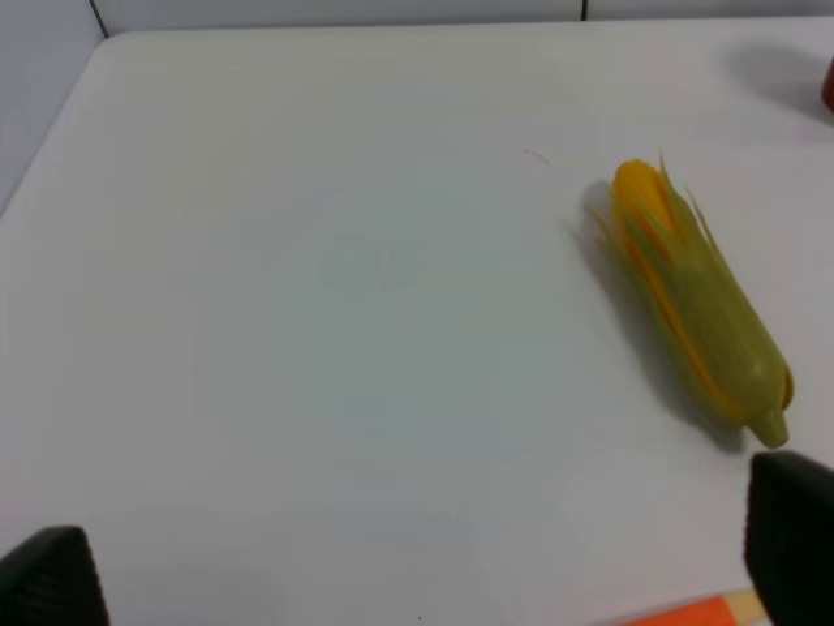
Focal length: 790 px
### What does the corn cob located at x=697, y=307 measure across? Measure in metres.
0.048 m

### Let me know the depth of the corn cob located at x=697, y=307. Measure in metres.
0.415 m

